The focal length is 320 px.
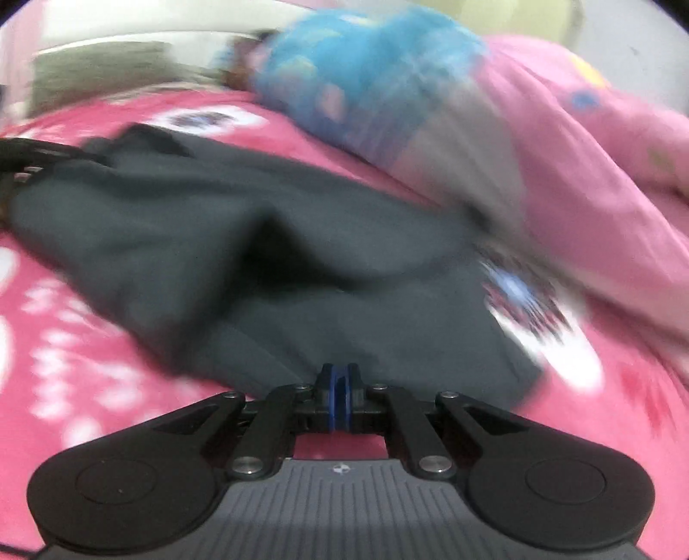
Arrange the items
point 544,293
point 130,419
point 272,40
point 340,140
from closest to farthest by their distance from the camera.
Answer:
point 130,419 → point 544,293 → point 340,140 → point 272,40

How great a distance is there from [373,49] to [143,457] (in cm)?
47.8

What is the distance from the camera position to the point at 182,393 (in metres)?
0.130

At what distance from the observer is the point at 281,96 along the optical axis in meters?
0.586

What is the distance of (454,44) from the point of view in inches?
10.49

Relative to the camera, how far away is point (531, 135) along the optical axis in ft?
0.776

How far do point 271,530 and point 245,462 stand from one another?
1.9 centimetres

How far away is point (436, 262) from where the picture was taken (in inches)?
10.02

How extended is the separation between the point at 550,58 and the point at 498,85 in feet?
1.346

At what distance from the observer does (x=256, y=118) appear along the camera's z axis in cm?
55.9

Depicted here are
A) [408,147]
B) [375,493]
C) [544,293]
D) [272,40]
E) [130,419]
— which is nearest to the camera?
[375,493]

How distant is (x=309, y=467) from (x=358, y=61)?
47.6 centimetres

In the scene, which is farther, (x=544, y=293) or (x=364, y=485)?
(x=544, y=293)

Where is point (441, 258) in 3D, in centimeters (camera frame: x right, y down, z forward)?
(8.3, -3.0, 26.2)

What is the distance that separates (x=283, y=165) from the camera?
311 mm

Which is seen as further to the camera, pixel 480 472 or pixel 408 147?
pixel 408 147

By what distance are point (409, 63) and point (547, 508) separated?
408mm

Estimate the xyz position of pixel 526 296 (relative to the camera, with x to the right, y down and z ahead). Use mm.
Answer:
(179, 2, 278)

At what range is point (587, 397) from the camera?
188mm

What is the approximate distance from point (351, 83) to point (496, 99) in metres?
0.215

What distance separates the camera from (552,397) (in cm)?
18.1

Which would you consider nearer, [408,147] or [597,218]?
[597,218]

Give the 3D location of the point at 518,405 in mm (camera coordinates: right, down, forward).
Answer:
(105, 66, 164)
